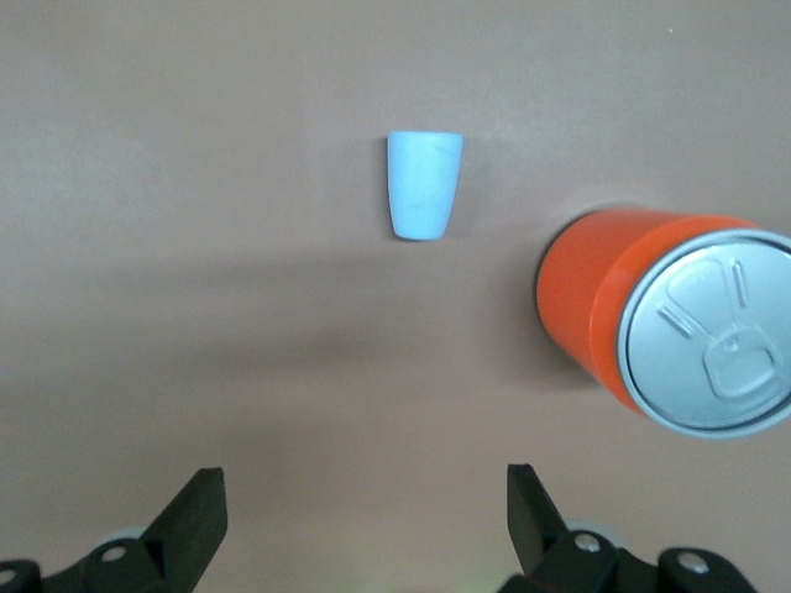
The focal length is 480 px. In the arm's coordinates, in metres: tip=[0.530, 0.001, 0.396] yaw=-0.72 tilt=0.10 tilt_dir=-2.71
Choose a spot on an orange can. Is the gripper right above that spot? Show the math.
Orange can: pixel (665, 303)
Where the gripper would land: (400, 277)
Offset right in the picture ≈ 0.205 m
Offset up in the picture ≈ 0.014 m, ignoring height (the point only appears below the landing spot because of the viewpoint)
Picture right, in the arm's axes = (cos(yaw), sin(yaw)) = (cos(-0.72), sin(-0.72)) = (0.752, -0.659)
Picture up, in the arm's axes = (-sin(yaw), cos(yaw)) = (0.659, 0.752)
Move = offset right * picture right + offset up * picture up = 0.205 * (0.752, -0.659) + 0.014 * (0.659, 0.752) = (0.163, -0.125) m
Goal = tip + move = (0.530, 0.001) + (0.163, -0.125) = (0.693, -0.124) m
Distance to move = sqrt(0.163^2 + (-0.125)^2) = 0.205 m
Lined up (within 0.02 m)? 0.205 >= 0.02, so no
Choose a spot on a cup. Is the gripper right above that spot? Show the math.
Cup: pixel (424, 159)
Where the gripper would land: (400, 277)
Offset right in the picture ≈ 0.028 m
Offset up in the picture ≈ 0.128 m
Picture right, in the arm's axes = (cos(yaw), sin(yaw)) = (cos(-0.72), sin(-0.72)) = (0.752, -0.659)
Picture up, in the arm's axes = (-sin(yaw), cos(yaw)) = (0.659, 0.752)
Move = offset right * picture right + offset up * picture up = 0.028 * (0.752, -0.659) + 0.128 * (0.659, 0.752) = (0.105, 0.078) m
Goal = tip + move = (0.530, 0.001) + (0.105, 0.078) = (0.635, 0.079) m
Distance to move = sqrt(0.105^2 + 0.078^2) = 0.131 m
Lined up (within 0.02 m)? 0.131 >= 0.02, so no
